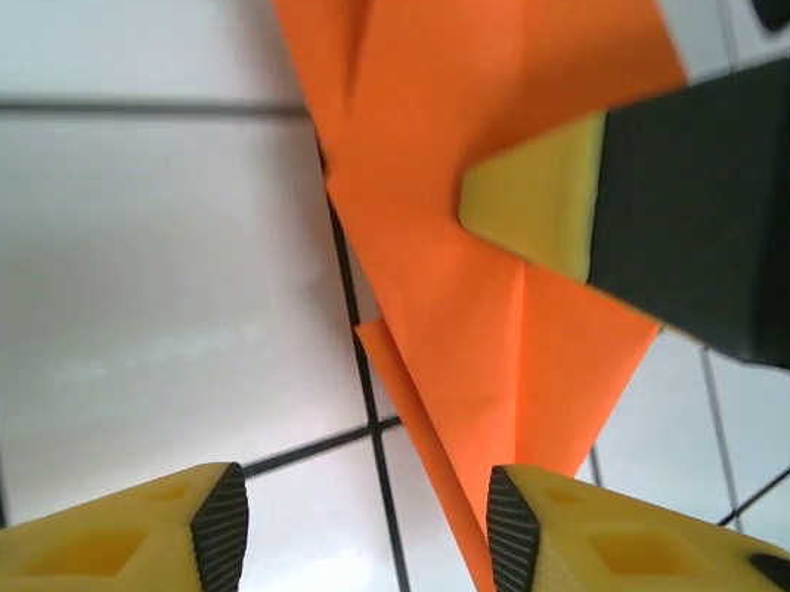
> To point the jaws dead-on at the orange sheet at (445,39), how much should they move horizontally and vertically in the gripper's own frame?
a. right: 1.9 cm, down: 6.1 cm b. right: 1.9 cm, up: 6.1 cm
b. right: 1.9 cm, up: 6.1 cm
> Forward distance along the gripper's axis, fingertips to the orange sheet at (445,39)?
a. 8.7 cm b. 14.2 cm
a. 8.7 cm
